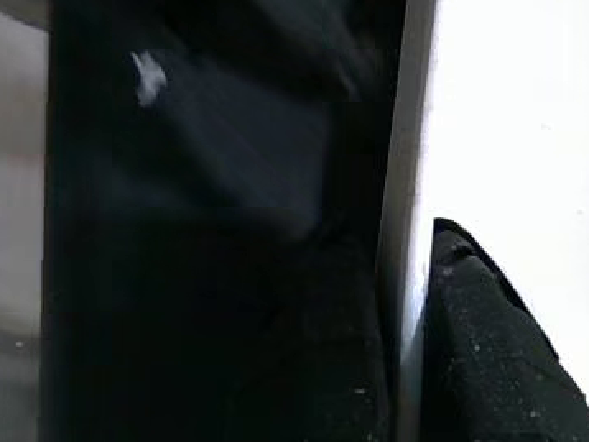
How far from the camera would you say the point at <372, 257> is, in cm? About 8.3 cm
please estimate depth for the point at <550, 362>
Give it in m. About 0.068 m
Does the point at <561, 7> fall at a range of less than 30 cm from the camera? Yes
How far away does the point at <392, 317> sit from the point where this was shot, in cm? About 7.9 cm
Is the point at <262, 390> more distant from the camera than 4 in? No
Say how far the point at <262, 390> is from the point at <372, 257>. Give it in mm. About 25 mm
